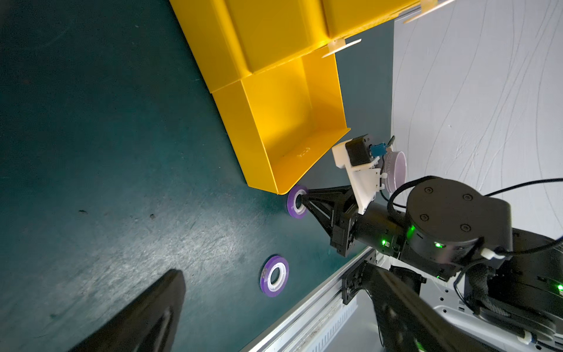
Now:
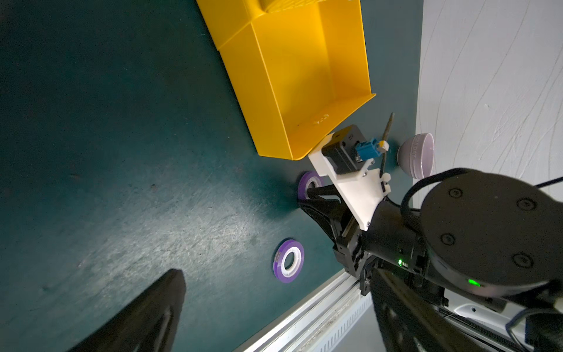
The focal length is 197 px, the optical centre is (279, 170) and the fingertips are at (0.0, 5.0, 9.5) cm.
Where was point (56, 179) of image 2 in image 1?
[67, 215]
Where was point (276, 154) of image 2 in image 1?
[262, 187]
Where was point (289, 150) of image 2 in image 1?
[274, 183]
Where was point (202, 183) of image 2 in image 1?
[196, 209]
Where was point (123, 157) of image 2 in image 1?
[125, 191]
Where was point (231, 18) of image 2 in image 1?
[223, 72]
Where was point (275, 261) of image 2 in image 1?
[262, 277]
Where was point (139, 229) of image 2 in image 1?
[138, 255]
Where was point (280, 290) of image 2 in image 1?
[266, 304]
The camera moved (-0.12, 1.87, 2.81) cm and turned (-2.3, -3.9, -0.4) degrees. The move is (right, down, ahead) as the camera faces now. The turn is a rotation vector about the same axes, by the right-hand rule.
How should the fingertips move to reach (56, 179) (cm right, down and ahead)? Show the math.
Match in image 1: (67, 215)
Lens distortion: small
Corrected for the turn = (67, 215) rotated by (2.3, 3.9, 0.4) degrees = (95, 203)
Shift in x = 95 - 56 = 39 px
Pixels from centre = 95 - 279 = -184 px
Depth = (focal length * move right - pixels from centre * move ahead) / shift = (197 * (-0.12) - (-184) * 2.81) / 39 = (-23.64 - (-517.04)) / 39 = 493.4 / 39 = 12.7 cm
Right of the camera ~ -14.5 cm
Down from the camera ~ 0.5 cm
Offset = (right, down, depth) - fingertips = (-14.5, 0.5, 12.7) - (0.0, 5.0, 9.5) = (-14.5, -4.5, 3.2) cm
Between the fingers? no
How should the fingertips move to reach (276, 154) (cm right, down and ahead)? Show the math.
Match in image 1: (262, 187)
Lens distortion: small, but non-square pixels can throw off triangulation
Depth by eye ~ 20.3 cm
Right of the camera = (x - centre x) * depth / focal length = (276 - 279) * 20.3 / 197 = -0.3 cm
Down from the camera = (y - centre y) * depth / focal length = (154 - 170) * 20.3 / 197 = -1.6 cm
Offset = (right, down, depth) - fingertips = (-0.3, -1.6, 20.3) - (0.0, 5.0, 9.5) = (-0.3, -6.6, 10.8) cm
Between the fingers? no
